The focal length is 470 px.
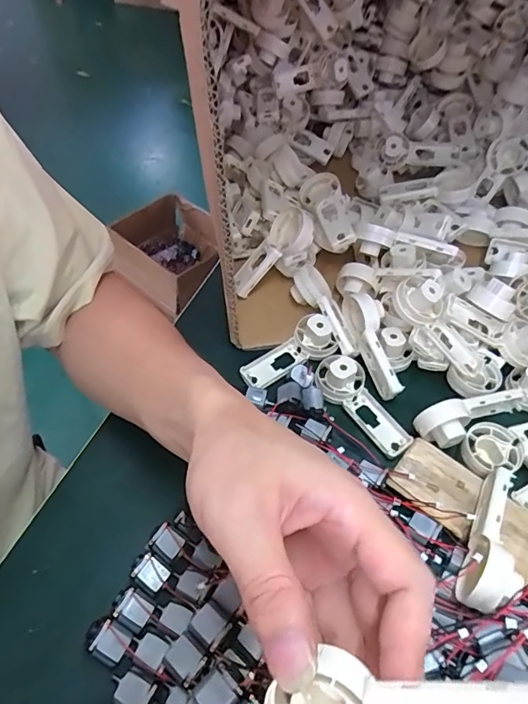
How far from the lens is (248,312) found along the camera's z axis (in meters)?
0.426

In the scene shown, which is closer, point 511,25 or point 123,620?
point 123,620

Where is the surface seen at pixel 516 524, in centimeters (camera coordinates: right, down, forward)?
(16.8, 11.5, 31.1)

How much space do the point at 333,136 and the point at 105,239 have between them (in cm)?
33.5

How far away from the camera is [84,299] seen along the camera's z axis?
13.53 inches

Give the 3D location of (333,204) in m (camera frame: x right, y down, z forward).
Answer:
(0.065, -0.139, 0.437)

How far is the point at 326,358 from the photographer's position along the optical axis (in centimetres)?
38.9

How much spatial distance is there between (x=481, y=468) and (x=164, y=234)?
1.206 m

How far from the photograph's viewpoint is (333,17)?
1.707 feet

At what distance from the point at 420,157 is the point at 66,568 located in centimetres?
52.7

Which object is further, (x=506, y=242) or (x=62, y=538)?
(x=506, y=242)

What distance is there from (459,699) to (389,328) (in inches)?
11.37

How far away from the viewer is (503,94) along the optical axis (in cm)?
53.2

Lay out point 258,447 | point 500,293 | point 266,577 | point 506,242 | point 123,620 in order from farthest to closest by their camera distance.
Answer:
point 506,242
point 500,293
point 123,620
point 258,447
point 266,577

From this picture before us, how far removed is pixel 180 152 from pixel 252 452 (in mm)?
2435

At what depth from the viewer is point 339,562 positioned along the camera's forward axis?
0.195m

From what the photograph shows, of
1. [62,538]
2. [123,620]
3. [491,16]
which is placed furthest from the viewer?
[491,16]

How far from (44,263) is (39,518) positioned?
7.15 inches

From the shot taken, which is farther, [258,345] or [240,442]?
[258,345]

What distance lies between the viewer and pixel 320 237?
434mm

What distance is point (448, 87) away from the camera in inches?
22.49

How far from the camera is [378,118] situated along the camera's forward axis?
1.802 feet

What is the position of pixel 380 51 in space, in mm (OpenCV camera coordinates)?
(144, -371, 576)
